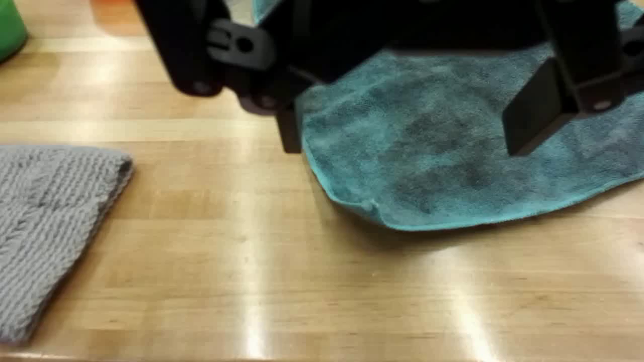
Prompt: Let me know the depth of the point at (x=522, y=213). Tell me briefly.
Response: 21.0 cm from the camera.

